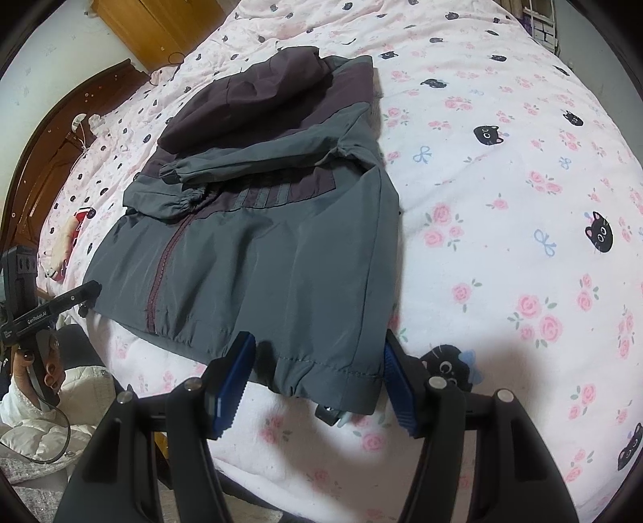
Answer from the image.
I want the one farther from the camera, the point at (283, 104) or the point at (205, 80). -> The point at (205, 80).
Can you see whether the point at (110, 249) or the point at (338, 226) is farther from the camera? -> The point at (110, 249).
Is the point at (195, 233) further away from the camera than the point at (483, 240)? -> Yes.
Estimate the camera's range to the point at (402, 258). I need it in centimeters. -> 13.2 cm.
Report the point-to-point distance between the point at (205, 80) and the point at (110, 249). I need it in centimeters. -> 72.4 cm.
